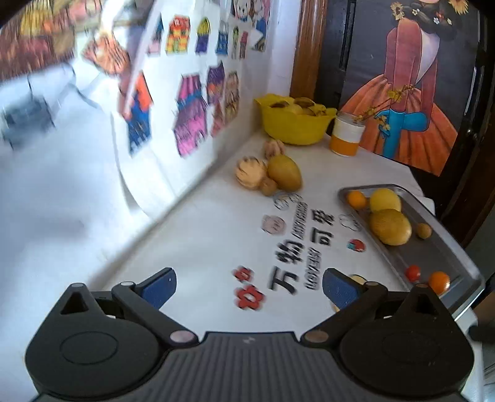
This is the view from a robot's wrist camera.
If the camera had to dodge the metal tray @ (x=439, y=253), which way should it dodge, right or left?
Left

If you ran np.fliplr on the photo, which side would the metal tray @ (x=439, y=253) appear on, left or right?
Left

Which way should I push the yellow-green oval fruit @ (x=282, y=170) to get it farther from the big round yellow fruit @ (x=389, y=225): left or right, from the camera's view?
Left

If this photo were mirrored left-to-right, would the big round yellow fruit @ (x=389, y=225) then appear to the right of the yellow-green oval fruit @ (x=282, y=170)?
No

